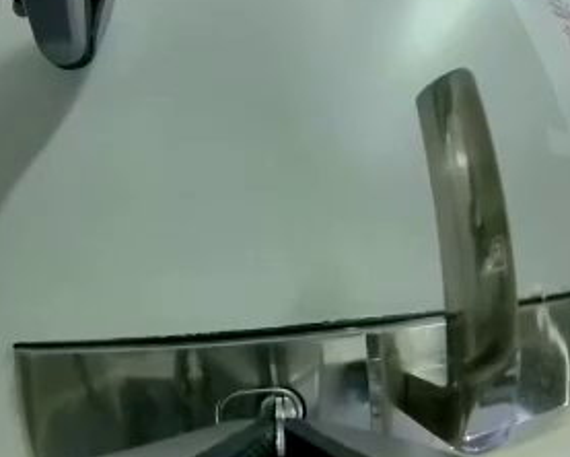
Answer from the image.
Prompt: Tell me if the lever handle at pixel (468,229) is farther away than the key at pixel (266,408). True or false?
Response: false

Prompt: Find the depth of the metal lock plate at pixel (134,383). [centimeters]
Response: 11.9cm

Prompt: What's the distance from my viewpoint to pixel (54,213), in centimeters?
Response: 14.5cm

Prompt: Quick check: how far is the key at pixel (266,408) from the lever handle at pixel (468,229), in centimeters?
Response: 10.6cm

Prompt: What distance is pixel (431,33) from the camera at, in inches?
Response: 7.9in

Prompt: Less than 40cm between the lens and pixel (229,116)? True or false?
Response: true

